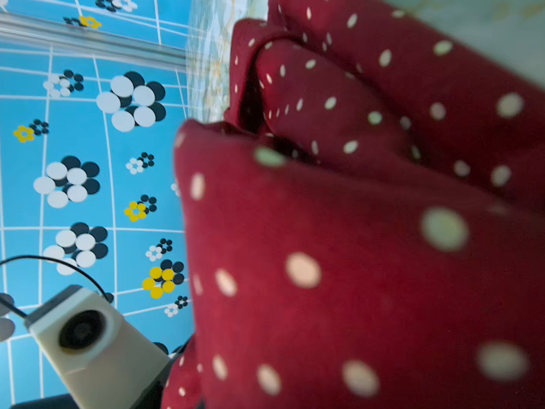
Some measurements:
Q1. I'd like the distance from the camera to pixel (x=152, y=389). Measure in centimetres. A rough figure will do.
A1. 17 centimetres

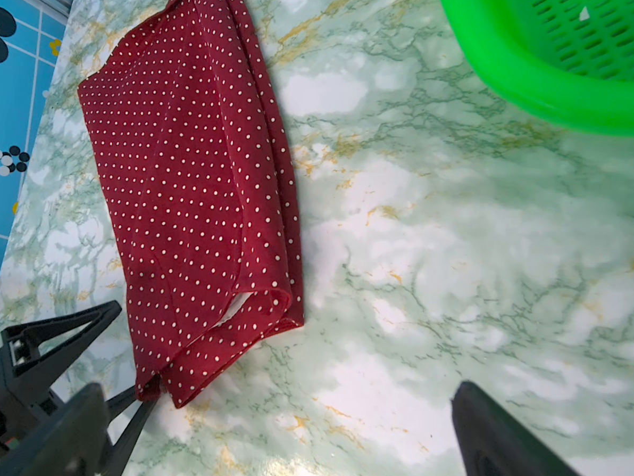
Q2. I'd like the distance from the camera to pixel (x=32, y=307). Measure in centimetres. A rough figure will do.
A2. 45 centimetres

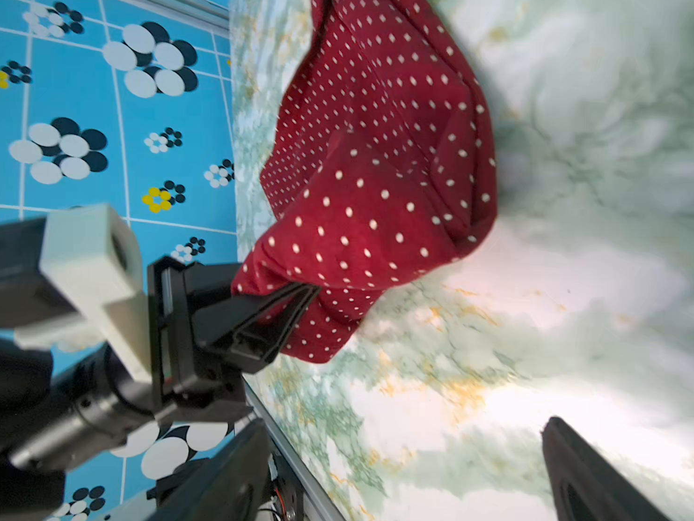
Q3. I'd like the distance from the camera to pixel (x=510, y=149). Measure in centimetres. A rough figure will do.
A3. 15 centimetres

